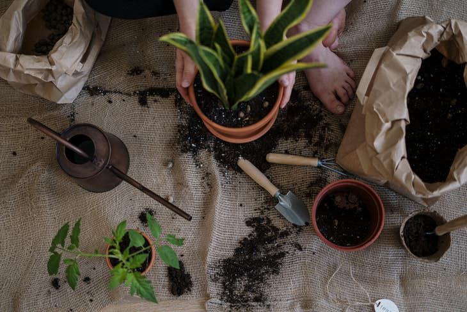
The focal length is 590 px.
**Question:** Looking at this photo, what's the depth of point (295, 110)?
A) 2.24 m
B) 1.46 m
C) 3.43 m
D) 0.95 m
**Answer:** B

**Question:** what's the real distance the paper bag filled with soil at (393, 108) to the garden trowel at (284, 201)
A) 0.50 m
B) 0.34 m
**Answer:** B

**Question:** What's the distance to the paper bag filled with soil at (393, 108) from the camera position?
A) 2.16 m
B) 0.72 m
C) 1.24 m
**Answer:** C

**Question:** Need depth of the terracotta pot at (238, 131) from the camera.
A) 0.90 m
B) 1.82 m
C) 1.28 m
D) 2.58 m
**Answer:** C

